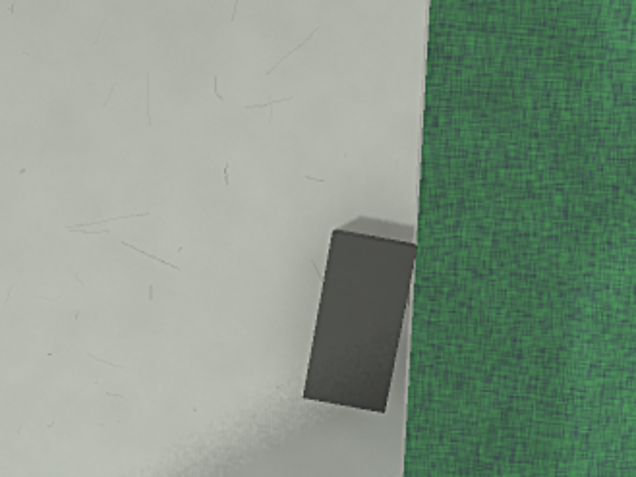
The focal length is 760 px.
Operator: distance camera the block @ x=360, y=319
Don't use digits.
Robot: Three hundred sixty-seven millimetres.
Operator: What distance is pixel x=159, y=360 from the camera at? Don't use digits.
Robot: Four hundred eleven millimetres.
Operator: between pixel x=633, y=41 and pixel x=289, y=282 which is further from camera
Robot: Pixel x=633, y=41.
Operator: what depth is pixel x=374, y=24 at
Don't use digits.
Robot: Three hundred ninety-six millimetres.
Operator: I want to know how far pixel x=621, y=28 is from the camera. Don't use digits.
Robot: One thousand one hundred eighteen millimetres.
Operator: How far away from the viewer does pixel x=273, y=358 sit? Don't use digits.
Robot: Four hundred seven millimetres.
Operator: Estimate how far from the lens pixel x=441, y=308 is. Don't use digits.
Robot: One thousand one hundred fifty-three millimetres.
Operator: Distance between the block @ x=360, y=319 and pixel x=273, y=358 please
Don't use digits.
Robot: Sixty-five millimetres.
